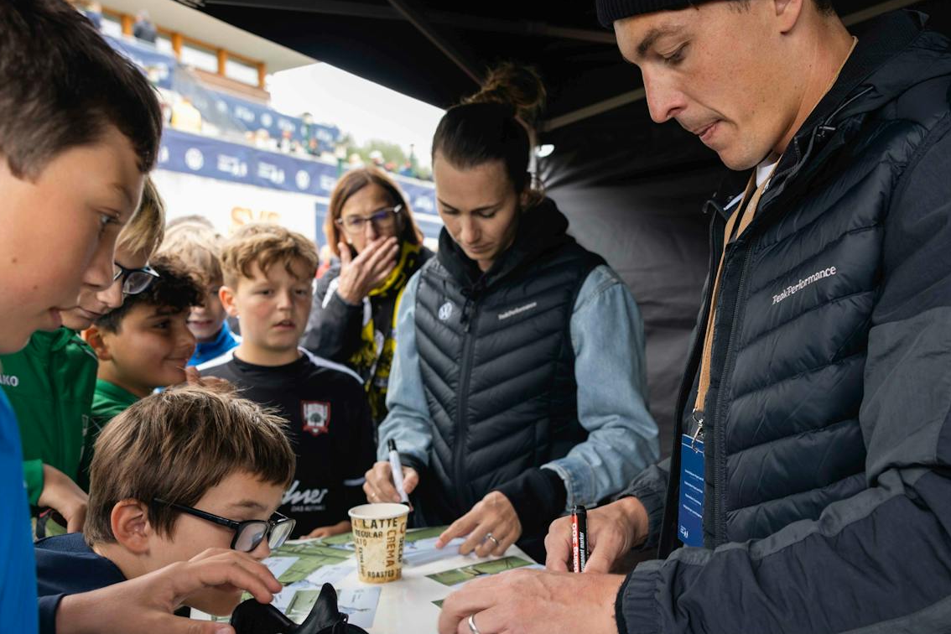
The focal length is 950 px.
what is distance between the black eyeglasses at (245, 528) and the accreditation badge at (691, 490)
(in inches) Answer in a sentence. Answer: distance from the black eyeglasses at (245, 528) to the accreditation badge at (691, 490) is roughly 20in
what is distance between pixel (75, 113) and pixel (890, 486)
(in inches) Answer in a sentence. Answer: distance from pixel (75, 113) to pixel (890, 486) is roughly 25in
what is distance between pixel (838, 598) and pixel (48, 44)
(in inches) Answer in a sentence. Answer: distance from pixel (838, 598) to pixel (48, 44) is roughly 26in
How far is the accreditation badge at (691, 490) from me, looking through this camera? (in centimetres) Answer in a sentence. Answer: The range from the camera to the accreditation badge at (691, 490) is 99cm.
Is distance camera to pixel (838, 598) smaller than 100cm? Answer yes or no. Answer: Yes.
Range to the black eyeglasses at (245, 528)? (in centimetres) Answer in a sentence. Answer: In camera coordinates, the black eyeglasses at (245, 528) has a depth of 110cm.
